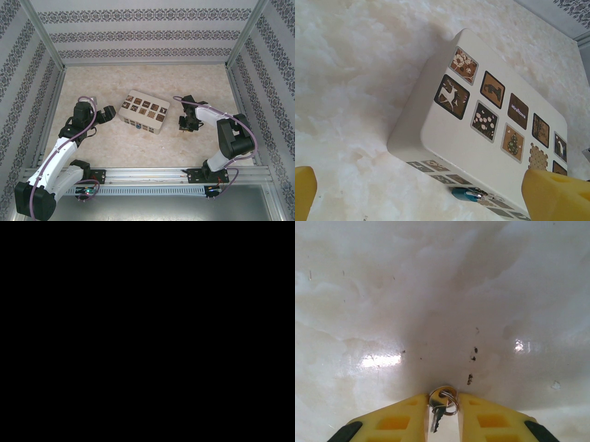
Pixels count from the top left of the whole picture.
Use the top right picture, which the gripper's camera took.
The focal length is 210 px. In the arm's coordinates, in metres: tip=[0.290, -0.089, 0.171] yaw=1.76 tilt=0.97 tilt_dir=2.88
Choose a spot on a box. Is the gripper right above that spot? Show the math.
Box: at (500, 149)
Going straight down, the gripper lands at: (337, 182)
Gap right in the picture ~ 0.156 m
Gap up in the picture ~ 0.037 m
Picture right, in the arm's axes = (cos(yaw), sin(yaw)) = (cos(1.76), sin(1.76)) = (-0.188, 0.982)
Picture up, in the arm's axes = (-sin(yaw), cos(yaw)) = (-0.982, -0.188)
Move = gap right * picture right + gap up * picture up = 0.156 * (-0.188, 0.982) + 0.037 * (-0.982, -0.188) = (-0.066, 0.146) m
Goal = tip + move = (0.290, -0.089) + (-0.066, 0.146) = (0.224, 0.057) m
Distance to move = sqrt((-0.066)**2 + 0.146**2) = 0.160 m
Lined up (within 0.02 m)? 0.160 >= 0.02, so no
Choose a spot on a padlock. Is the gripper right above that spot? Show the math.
Padlock: at (467, 194)
Going straight down, the gripper lands at: (337, 182)
Gap right in the picture ~ 0.145 m
Gap up in the picture ~ -0.012 m
Picture right, in the arm's axes = (cos(yaw), sin(yaw)) = (cos(1.76), sin(1.76)) = (-0.188, 0.982)
Picture up, in the arm's axes = (-sin(yaw), cos(yaw)) = (-0.982, -0.188)
Move = gap right * picture right + gap up * picture up = 0.145 * (-0.188, 0.982) + (-0.012) * (-0.982, -0.188) = (-0.015, 0.145) m
Goal = tip + move = (0.290, -0.089) + (-0.015, 0.145) = (0.275, 0.056) m
Distance to move = sqrt((-0.015)**2 + 0.145**2) = 0.146 m
Lined up (within 0.02 m)? 0.146 >= 0.02, so no
